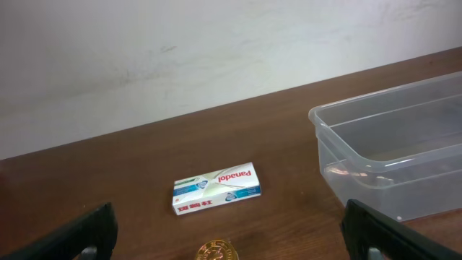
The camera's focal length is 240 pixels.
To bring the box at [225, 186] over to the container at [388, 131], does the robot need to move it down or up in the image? up
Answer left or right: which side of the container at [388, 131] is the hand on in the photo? left
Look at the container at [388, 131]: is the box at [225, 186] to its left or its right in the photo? left
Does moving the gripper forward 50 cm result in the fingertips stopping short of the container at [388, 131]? No
